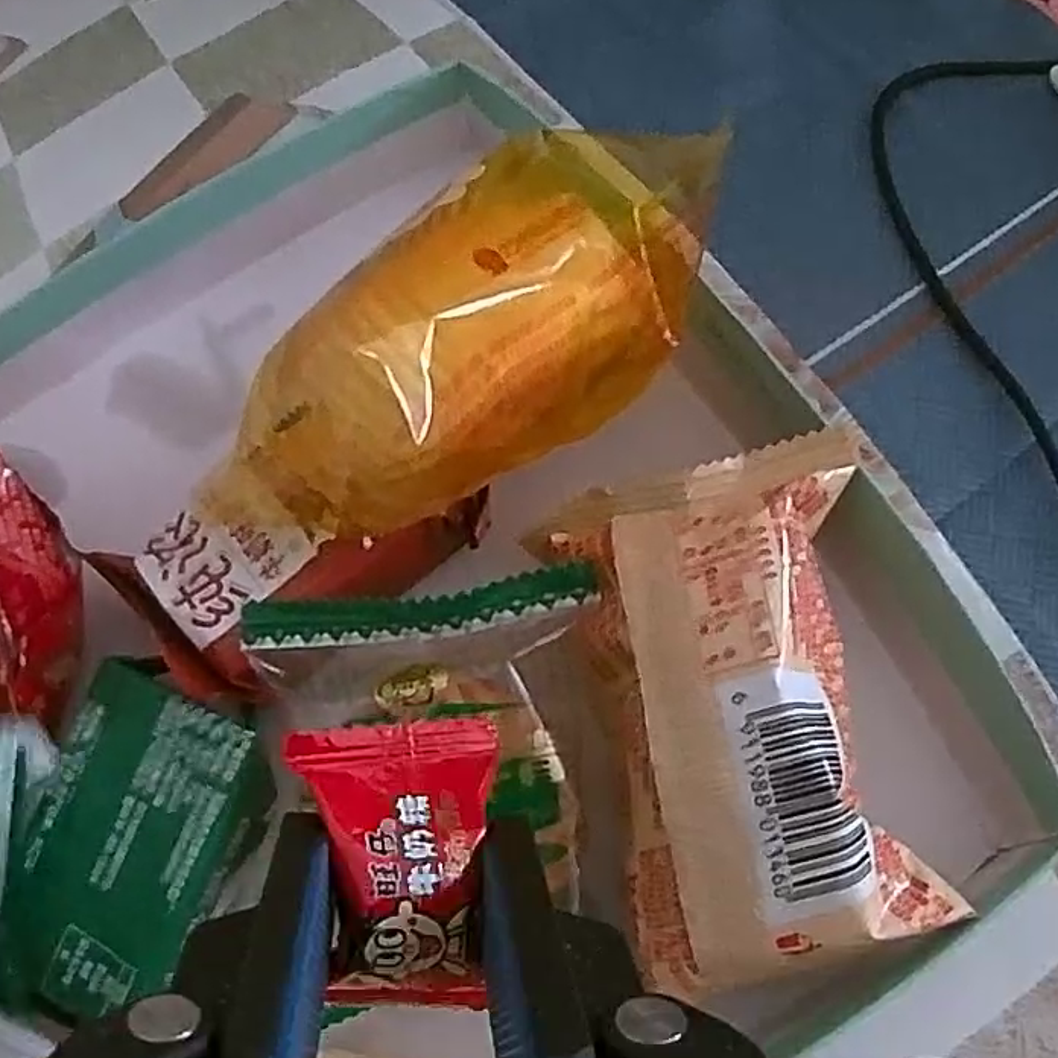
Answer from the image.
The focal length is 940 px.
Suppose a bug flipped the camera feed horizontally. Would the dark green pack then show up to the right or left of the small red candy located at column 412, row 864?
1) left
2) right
2)
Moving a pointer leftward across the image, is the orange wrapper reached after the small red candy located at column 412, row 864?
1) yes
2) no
2)
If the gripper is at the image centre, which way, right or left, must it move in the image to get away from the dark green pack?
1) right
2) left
1)
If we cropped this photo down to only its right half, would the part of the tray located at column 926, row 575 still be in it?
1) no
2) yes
2)
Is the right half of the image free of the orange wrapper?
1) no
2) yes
1)
